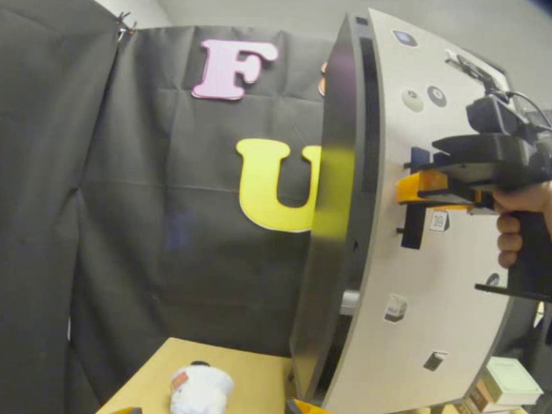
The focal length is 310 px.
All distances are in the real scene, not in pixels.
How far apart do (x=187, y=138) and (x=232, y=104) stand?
8.35 inches

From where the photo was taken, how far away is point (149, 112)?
38.69 inches

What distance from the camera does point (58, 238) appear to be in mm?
792

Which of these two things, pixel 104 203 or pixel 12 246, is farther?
pixel 104 203

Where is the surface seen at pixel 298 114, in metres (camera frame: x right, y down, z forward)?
(0.090, -0.372, 1.037)

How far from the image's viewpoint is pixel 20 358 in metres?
0.552

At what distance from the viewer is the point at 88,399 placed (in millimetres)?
819

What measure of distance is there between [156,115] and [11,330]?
936 millimetres

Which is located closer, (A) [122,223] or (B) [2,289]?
(B) [2,289]

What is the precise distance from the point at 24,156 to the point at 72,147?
0.218 m

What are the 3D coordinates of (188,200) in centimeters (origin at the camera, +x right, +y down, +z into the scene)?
(-27.8, -2.9, 95.3)

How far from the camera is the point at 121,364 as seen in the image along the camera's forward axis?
0.874 metres

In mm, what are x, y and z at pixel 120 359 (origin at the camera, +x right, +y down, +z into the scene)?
(-559, 627, 875)

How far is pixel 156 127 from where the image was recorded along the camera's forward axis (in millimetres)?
980

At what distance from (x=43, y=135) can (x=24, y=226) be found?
1.070ft

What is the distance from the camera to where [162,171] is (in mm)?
959

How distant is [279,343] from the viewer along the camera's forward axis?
0.928 meters

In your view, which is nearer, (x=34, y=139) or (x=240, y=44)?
(x=34, y=139)

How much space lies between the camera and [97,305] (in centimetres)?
88.6

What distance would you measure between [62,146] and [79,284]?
22.24 inches

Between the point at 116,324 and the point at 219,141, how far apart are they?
0.813 metres
